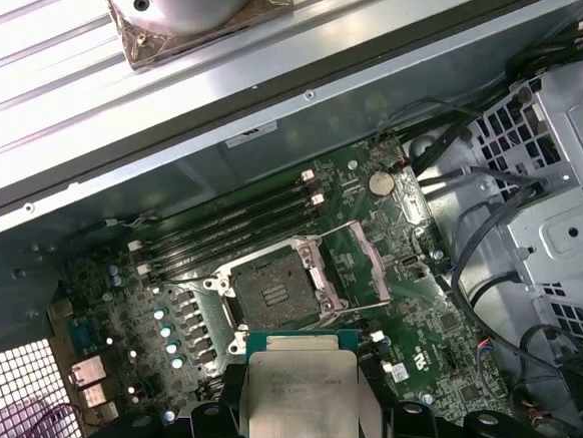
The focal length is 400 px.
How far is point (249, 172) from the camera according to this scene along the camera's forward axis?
0.298 metres

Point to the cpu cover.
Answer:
(370, 261)

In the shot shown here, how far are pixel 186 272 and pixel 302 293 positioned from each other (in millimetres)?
95

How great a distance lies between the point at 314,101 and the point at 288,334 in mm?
104

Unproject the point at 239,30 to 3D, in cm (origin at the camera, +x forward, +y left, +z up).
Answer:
(36.1, 4.7, 17.0)

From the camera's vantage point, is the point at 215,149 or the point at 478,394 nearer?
the point at 215,149

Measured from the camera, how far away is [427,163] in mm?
341

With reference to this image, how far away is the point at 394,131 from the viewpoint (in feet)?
1.100

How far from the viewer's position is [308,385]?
15.3cm

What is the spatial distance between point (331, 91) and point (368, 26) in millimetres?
211

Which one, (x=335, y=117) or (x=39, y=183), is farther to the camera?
(x=335, y=117)

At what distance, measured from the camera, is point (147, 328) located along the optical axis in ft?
1.035

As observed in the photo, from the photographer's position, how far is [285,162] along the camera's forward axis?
319mm

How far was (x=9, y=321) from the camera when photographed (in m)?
0.234

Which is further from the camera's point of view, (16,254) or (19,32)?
(19,32)

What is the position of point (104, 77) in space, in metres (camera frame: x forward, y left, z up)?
(0.356, 0.169, 0.128)

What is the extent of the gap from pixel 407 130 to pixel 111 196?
0.799ft

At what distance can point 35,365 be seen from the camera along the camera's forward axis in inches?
10.09
